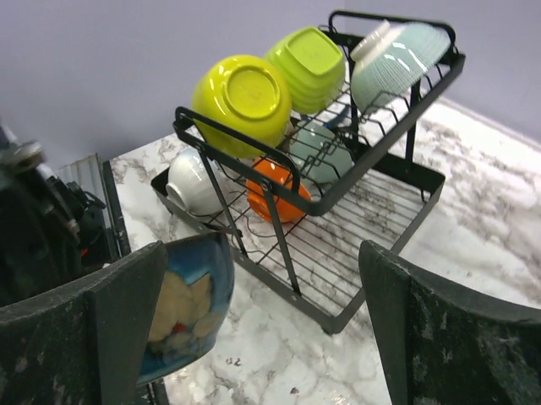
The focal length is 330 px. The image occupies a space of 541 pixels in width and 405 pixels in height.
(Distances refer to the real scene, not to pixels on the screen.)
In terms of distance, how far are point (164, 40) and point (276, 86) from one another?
0.52 m

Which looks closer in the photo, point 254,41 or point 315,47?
point 315,47

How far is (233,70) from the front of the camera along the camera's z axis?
1.068 feet

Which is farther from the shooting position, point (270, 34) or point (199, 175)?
point (270, 34)

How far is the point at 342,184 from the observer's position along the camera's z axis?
0.26 meters

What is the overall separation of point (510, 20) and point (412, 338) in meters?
0.68

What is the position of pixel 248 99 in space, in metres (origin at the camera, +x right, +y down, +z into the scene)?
(-0.025, -0.105, 0.329)

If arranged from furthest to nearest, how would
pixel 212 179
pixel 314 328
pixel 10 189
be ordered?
pixel 314 328 → pixel 212 179 → pixel 10 189

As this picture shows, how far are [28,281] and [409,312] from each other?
188 millimetres

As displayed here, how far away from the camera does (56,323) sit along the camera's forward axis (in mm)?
75

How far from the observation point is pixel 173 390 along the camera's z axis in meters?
0.41

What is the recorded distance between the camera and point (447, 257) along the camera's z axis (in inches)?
18.41

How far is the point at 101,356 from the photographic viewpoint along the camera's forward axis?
3.73 inches

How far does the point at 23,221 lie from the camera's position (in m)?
0.16

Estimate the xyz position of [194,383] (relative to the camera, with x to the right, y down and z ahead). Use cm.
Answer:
(-9.8, 22.3, 41.0)

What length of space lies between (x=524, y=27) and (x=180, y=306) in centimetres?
68.1

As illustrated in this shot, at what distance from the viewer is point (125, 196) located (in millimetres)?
686

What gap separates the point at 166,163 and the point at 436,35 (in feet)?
1.92

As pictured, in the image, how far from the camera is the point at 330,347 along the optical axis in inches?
16.23

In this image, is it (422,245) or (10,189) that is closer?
(10,189)

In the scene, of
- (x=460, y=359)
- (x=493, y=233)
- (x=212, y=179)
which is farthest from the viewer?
(x=493, y=233)

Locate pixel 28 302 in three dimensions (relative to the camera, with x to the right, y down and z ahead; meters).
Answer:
(-0.062, 0.025, 0.083)

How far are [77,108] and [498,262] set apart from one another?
0.85m
